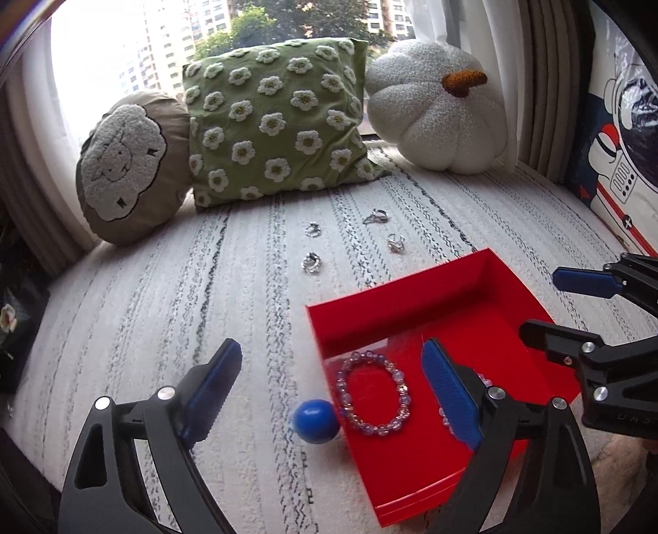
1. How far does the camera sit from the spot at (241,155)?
15.9 inches
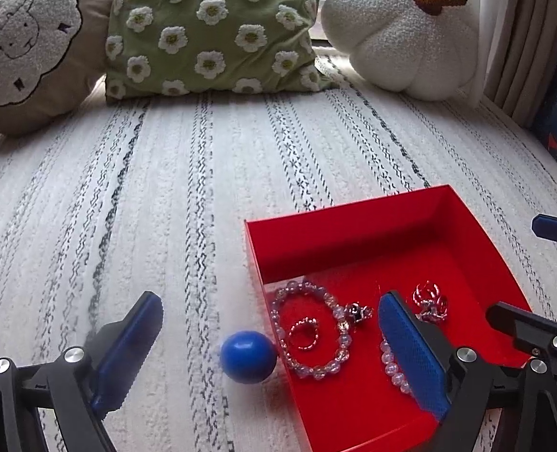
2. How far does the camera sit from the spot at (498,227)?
11.4 inches
